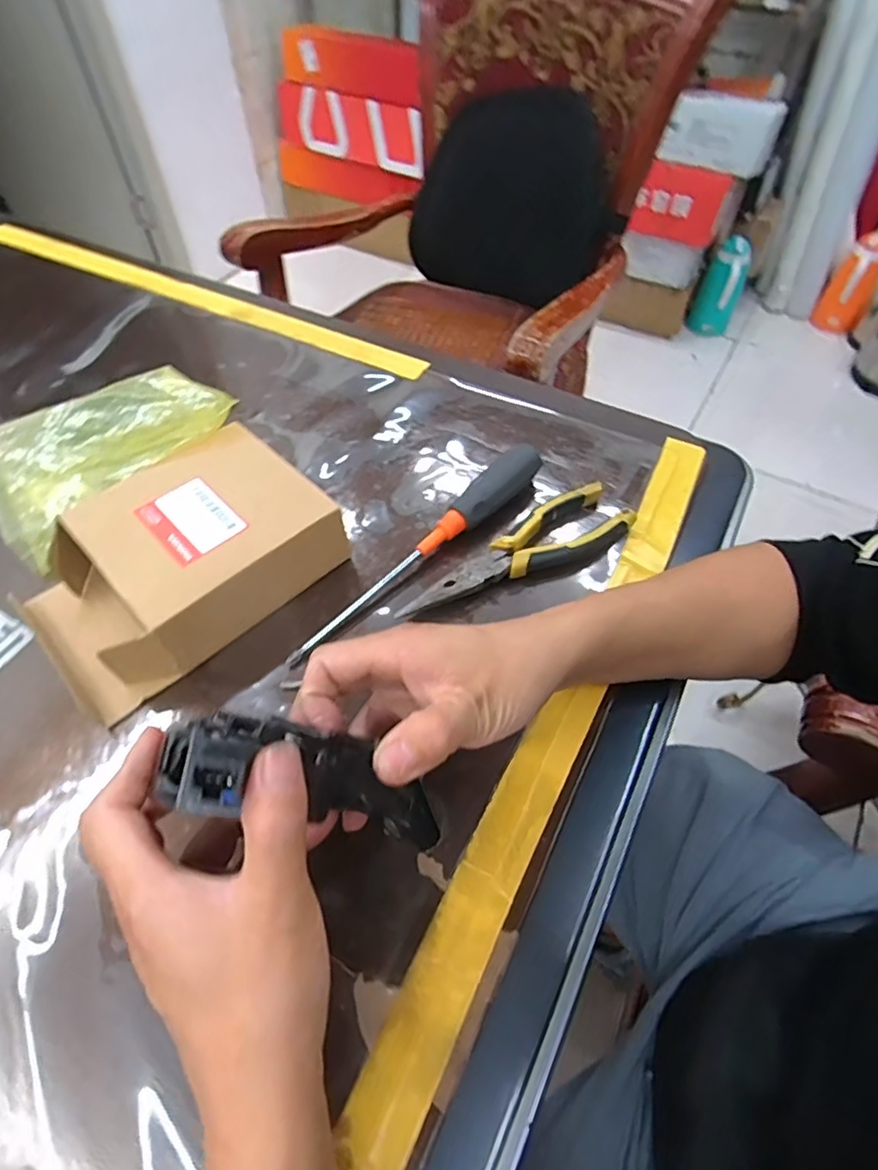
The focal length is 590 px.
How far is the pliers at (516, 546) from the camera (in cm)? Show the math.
Edges: (396, 616), (602, 492)
True span parallel to the image plane: about 17.6 cm
Span in the image = sqrt((602 - 396)^2 + (616 - 492)^2) = 240 px
Distance from the camera = focal length * true span / span in the image = 590 * 17.6 / 240 = 43.3 cm
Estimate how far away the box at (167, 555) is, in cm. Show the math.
Edges: (49, 656), (304, 476)
True span parallel to the image plane: about 21.6 cm
Span in the image = sqrt((304 - 49)^2 + (656 - 476)^2) = 312 px
Distance from the camera = focal length * true span / span in the image = 590 * 21.6 / 312 = 40.8 cm
